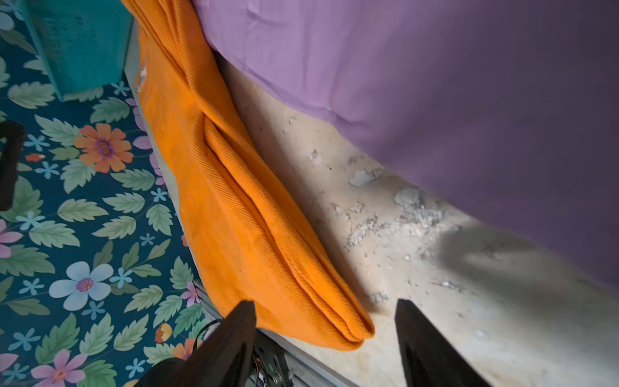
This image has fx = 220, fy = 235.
- Which way and how far, on each of its three axes, should the hand travel to reach the lilac cloth @ 471,92, in centimeters? Positive means right and down and forward.
= (5.4, -8.2, 2.0)
